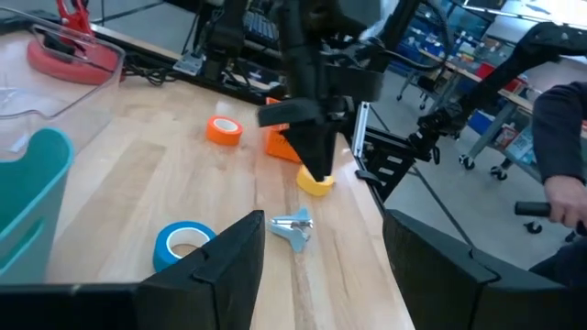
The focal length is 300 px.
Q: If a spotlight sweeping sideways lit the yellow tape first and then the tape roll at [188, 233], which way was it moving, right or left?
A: left
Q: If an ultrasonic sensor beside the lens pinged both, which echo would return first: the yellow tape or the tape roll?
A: the tape roll
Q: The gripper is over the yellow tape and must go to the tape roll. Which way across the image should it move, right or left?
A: left
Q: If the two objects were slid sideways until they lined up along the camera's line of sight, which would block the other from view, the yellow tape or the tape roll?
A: the tape roll
